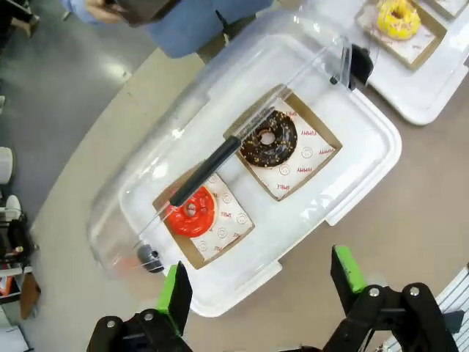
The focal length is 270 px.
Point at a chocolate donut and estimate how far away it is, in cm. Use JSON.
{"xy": [259, 154], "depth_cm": 40.9}
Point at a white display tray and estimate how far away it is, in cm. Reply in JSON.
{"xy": [370, 139], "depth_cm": 37.5}
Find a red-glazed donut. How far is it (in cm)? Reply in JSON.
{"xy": [189, 225], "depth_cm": 43.4}
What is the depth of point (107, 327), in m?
0.082
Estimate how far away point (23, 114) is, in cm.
211.1
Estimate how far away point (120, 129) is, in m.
1.561
